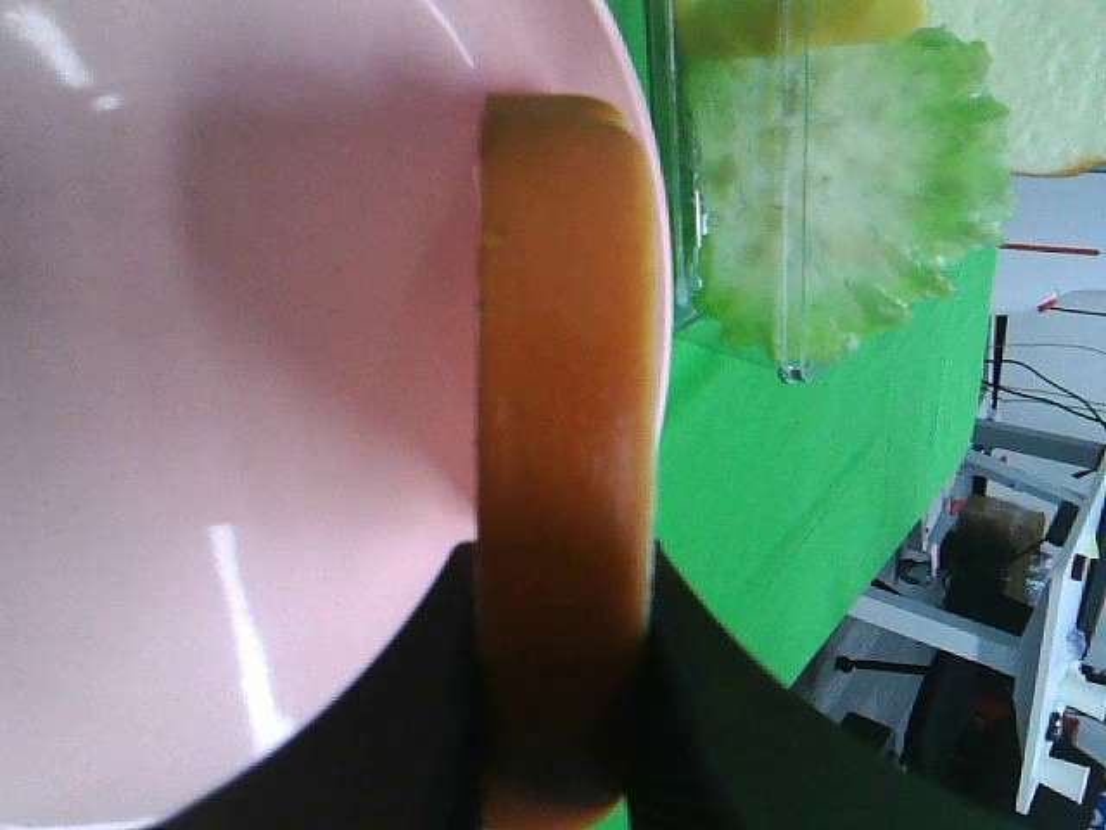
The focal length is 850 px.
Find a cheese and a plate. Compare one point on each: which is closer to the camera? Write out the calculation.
Cheese: pixel (571, 289), depth ≈ 8.3 cm
Plate: pixel (239, 203), depth ≈ 15.5 cm
Comparison: 8.3 < 15.5
Closer: cheese
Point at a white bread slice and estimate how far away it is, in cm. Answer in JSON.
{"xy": [1046, 44], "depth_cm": 28.2}
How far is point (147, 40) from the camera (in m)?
0.136
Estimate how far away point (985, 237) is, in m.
0.225
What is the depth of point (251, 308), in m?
0.162
